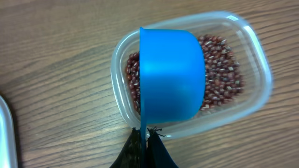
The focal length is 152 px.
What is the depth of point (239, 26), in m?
0.167
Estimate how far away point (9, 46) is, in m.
0.219
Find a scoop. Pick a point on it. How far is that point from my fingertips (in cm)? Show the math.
Where the fingertips would meet: at (147, 138), depth ≈ 9.5 cm
Scoop: at (172, 75), depth ≈ 10.0 cm
Forward = object depth - fingertip depth = 10.0 - 9.5 = 0.5 cm
Right of the fingertips ≈ 1.6 cm
Down from the fingertips ≈ -4.0 cm
Distance = sqrt(forward^2 + right^2 + down^2) = sqrt(0.5^2 + 1.6^2 + (-4.0)^2) = 4.3 cm
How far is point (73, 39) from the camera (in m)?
0.227
